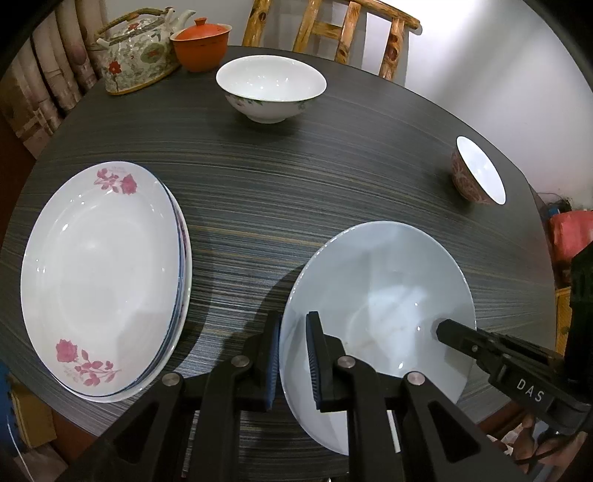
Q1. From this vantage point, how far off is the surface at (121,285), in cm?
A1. 13.9 cm or so.

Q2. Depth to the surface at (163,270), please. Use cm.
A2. 13.0 cm, roughly.

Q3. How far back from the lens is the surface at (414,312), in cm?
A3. Estimated at 16.0 cm.

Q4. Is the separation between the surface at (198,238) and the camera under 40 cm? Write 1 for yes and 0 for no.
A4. 1

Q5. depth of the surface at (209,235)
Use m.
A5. Looks like 0.171 m.

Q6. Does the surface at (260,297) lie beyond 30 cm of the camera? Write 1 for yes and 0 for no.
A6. 0

